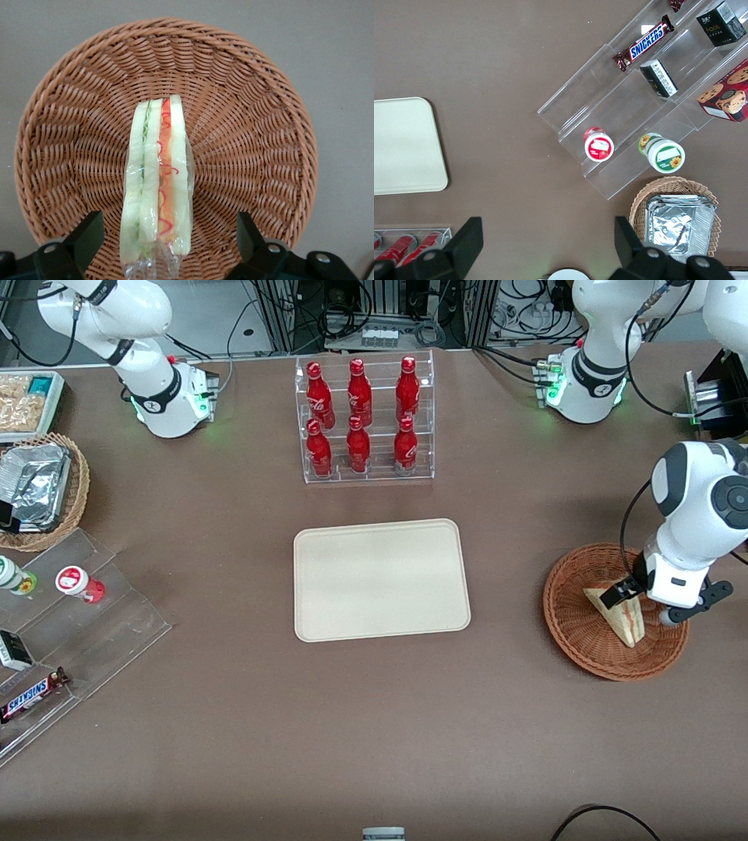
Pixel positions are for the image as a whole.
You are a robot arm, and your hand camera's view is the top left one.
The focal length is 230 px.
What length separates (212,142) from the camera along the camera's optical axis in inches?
9.99

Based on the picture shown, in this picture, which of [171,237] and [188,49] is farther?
[188,49]

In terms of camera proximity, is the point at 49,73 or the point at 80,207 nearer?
the point at 49,73

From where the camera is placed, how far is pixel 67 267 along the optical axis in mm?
87

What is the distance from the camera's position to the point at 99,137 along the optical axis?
0.254 metres

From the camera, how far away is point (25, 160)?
0.215m

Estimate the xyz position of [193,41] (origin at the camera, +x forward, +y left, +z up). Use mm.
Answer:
(209, -5, 94)

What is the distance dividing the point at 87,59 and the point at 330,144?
28.3cm

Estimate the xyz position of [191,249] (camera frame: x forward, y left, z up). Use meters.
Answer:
(0.270, -0.004, -0.128)

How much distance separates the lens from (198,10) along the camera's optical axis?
9.90 inches

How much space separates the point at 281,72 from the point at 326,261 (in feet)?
0.528

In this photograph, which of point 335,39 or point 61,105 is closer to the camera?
point 61,105

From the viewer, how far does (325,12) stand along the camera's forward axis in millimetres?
254

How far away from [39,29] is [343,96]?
35.6cm

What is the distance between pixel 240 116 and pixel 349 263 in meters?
0.243

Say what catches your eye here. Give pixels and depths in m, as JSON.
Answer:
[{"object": "basket", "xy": [76, 116], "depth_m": 0.245}, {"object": "sandwich", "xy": [156, 187], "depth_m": 0.166}]

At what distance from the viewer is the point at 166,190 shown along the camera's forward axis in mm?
166

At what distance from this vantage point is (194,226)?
0.881 feet
